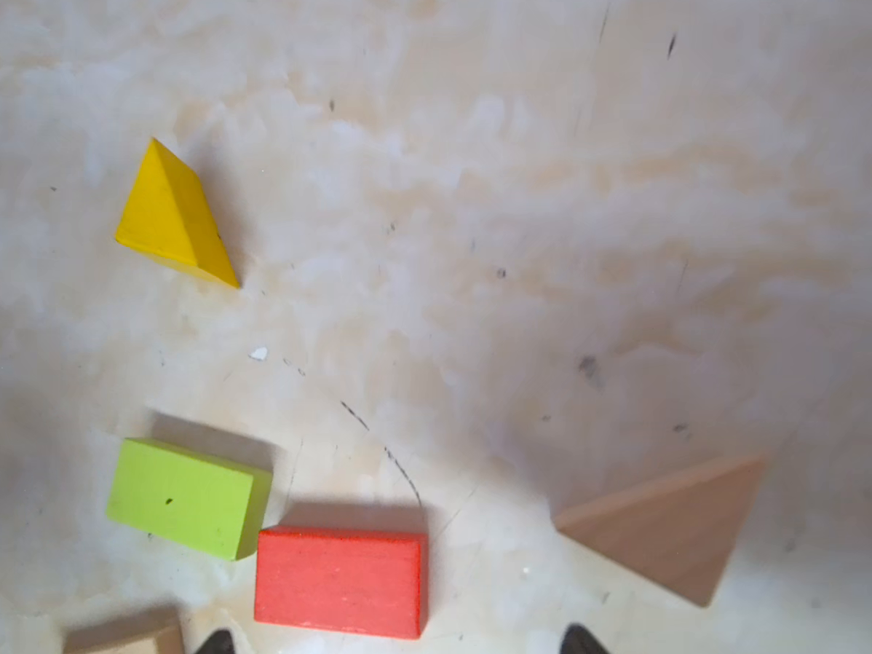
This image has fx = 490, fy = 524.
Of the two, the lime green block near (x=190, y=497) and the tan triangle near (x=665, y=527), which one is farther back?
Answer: the lime green block
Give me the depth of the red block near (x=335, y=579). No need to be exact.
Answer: 160 mm
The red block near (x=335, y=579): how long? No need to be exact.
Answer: 58 mm
